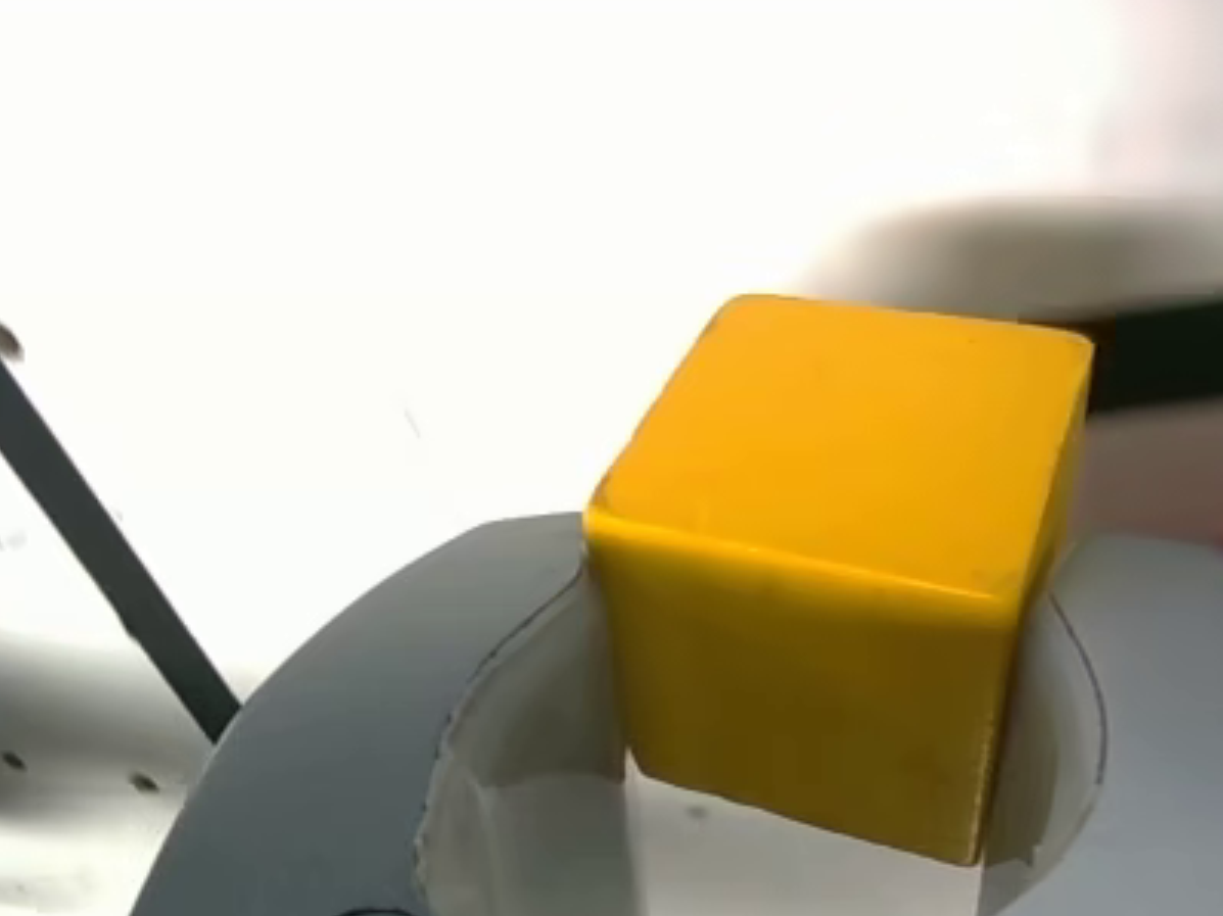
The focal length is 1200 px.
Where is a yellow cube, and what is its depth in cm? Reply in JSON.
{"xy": [826, 522], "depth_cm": 10.2}
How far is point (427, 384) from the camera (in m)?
0.222
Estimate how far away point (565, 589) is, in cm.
10.3
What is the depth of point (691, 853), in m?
0.290
